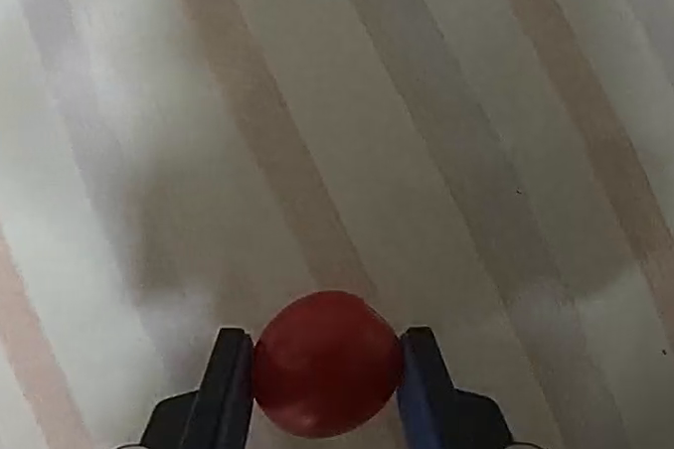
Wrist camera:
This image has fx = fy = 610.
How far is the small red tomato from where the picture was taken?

0.112 m

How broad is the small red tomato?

0.031 m

